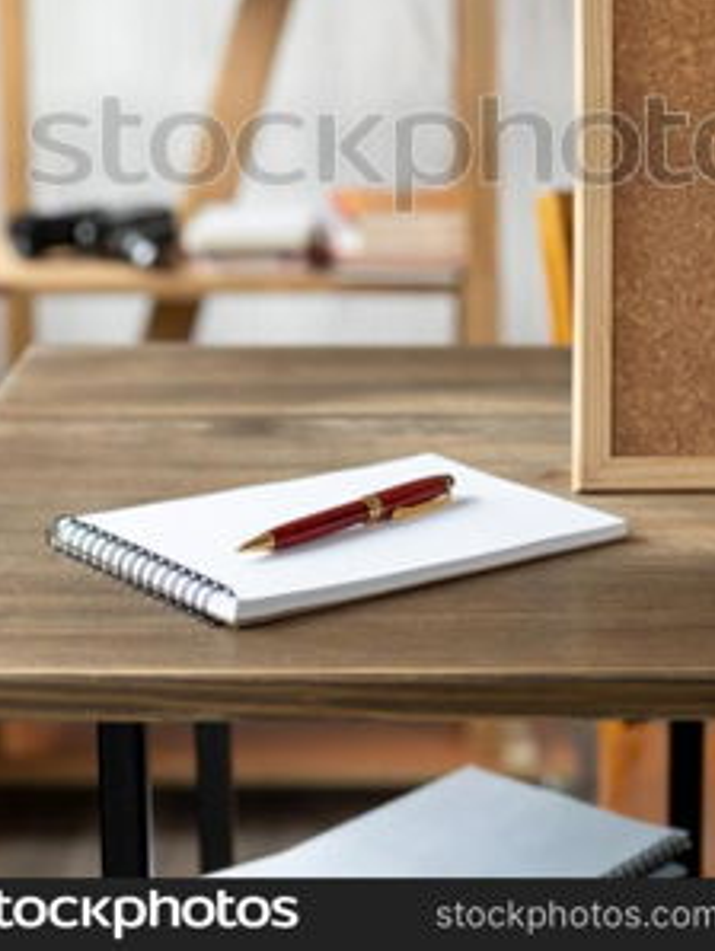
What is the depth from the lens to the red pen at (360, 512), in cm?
126.0
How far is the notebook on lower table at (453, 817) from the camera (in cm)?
153.7
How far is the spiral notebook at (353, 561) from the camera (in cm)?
122.9
